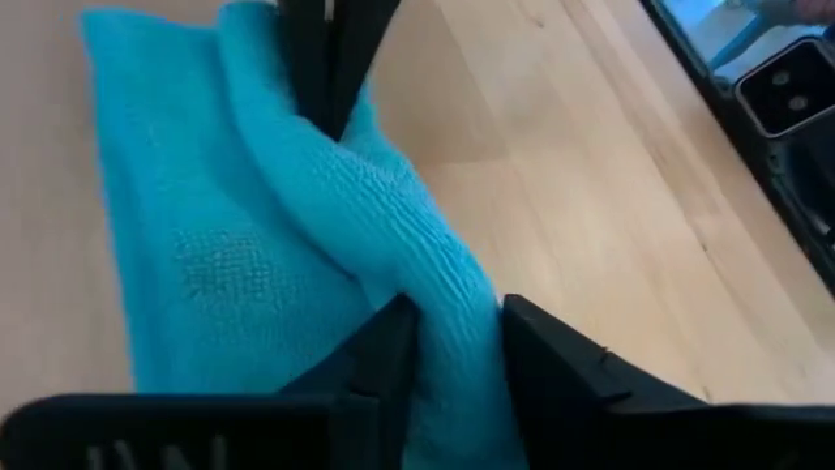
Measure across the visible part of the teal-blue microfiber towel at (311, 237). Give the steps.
Real span ≈ 8.1 cm
Endpoints: (118, 269), (442, 216)
Span in pixels = √((442 − 118)² + (269 − 216)²) = 328 px
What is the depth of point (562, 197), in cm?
18.2
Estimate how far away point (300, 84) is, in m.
0.125
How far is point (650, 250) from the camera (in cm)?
19.1
